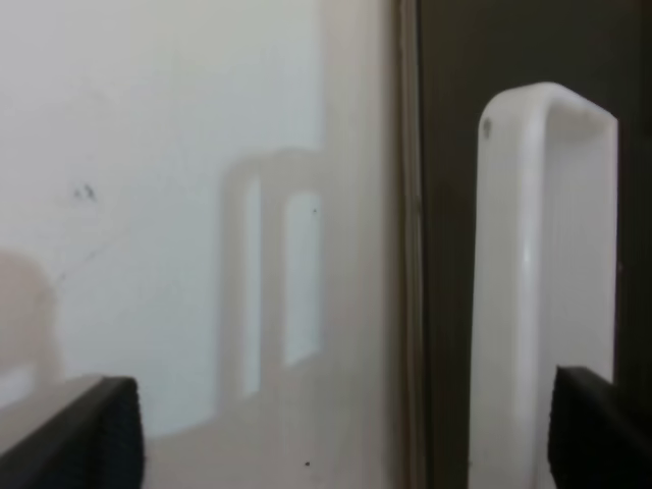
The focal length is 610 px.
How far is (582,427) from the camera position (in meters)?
0.104

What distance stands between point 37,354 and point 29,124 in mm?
43

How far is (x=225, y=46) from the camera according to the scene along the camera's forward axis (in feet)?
0.484

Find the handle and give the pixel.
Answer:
(544, 265)

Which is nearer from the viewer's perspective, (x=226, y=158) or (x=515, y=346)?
(x=515, y=346)

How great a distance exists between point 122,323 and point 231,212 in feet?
0.119

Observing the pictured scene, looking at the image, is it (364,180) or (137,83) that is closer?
(137,83)

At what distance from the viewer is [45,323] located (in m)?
0.118

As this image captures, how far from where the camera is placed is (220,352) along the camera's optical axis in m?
0.142

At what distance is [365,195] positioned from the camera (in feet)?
0.580

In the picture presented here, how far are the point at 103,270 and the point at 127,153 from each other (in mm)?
25

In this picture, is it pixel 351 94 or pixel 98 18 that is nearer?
pixel 98 18

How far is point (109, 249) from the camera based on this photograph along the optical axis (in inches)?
4.98

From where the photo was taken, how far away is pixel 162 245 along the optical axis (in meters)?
0.134

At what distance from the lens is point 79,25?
12.5cm

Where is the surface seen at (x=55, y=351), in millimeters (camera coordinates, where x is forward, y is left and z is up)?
(119, 51, -20)

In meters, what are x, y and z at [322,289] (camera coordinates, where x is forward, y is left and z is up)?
(0.164, 0.000, -0.011)

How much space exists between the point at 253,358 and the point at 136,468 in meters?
0.040
